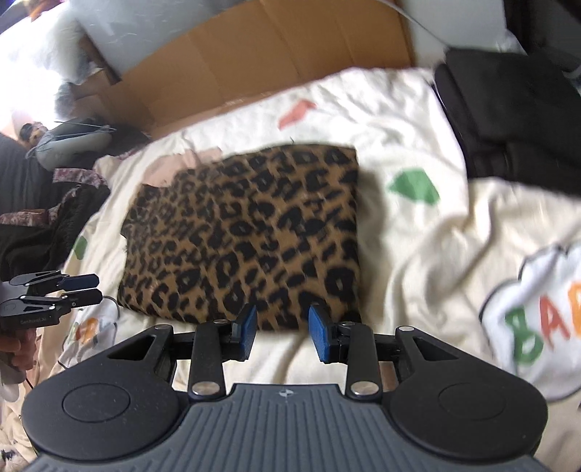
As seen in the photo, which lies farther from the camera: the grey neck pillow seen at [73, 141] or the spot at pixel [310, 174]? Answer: That's the grey neck pillow seen at [73, 141].
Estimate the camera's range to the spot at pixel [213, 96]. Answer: The depth is 57.4 cm.
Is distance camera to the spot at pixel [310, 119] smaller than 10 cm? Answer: no
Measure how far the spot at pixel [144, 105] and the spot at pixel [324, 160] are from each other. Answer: Around 72.2 cm, point to point.
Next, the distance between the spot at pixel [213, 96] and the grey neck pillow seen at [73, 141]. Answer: They're about 41.0 cm apart.
